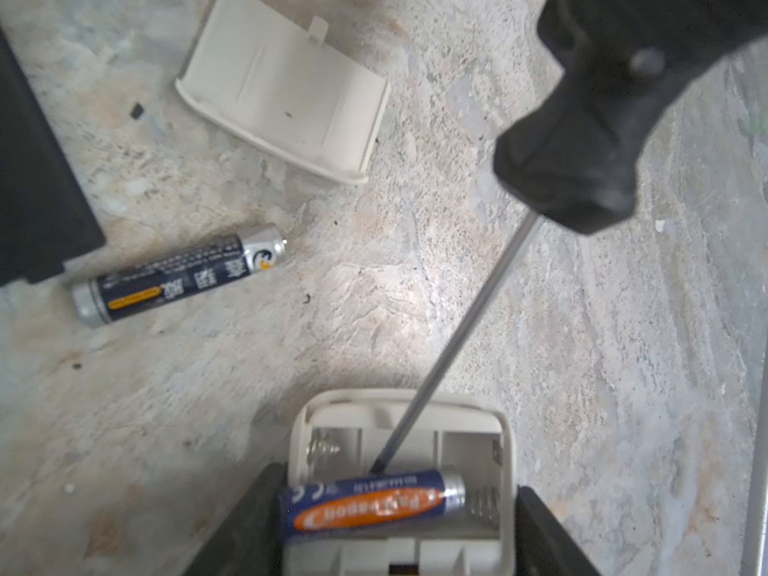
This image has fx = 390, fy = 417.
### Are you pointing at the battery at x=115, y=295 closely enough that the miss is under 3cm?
No.

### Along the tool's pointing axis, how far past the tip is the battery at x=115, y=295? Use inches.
0.3in.

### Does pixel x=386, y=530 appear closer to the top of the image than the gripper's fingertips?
No.

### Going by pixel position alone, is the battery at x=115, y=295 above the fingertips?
Yes.

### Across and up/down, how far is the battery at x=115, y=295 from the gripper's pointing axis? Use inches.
2.1in to the left and 1.8in up.

